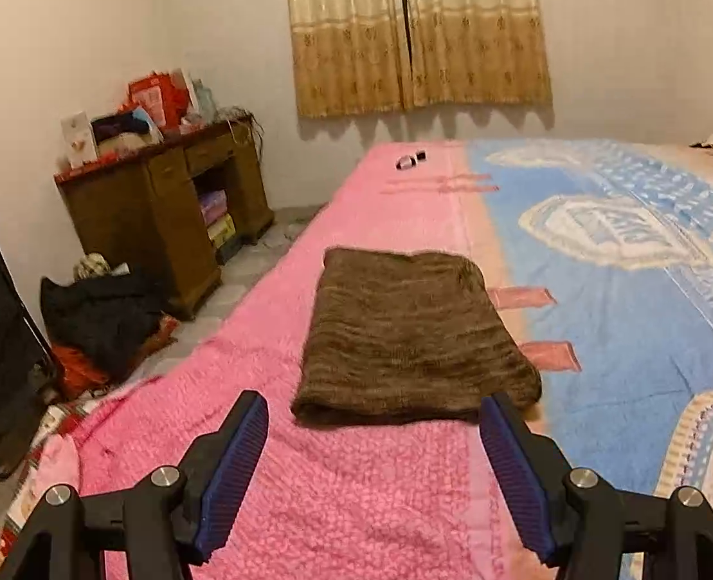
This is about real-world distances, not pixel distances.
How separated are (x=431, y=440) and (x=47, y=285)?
5.755 feet

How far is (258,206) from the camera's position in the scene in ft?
7.816

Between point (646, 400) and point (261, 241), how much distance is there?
228.6 centimetres

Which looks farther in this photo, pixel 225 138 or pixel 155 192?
pixel 225 138

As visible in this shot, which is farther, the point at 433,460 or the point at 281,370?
the point at 281,370

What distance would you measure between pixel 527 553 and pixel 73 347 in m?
1.676

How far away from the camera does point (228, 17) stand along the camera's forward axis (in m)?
1.978

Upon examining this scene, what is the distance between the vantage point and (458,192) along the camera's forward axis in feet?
2.701

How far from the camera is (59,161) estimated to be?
140.0 centimetres

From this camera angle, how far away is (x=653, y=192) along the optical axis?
0.719 m

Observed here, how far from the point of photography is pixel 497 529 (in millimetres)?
217

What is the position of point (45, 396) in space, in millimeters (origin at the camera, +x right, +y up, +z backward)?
(-1225, -407, -1159)

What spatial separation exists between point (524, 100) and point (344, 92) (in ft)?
3.459

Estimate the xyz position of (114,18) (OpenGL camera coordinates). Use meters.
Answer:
(-1.417, 1.570, -1.564)

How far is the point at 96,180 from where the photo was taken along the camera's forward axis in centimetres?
139.8

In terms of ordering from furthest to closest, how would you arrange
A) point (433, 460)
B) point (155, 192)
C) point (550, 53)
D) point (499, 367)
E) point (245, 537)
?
1. point (550, 53)
2. point (155, 192)
3. point (499, 367)
4. point (433, 460)
5. point (245, 537)

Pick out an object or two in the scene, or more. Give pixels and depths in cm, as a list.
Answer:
- folded brown knitted garment (411, 340): 36.0 cm
- bed cover (342, 546): 21.8 cm
- wooden desk (162, 211): 149.1 cm

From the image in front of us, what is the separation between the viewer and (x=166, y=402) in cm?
34.8
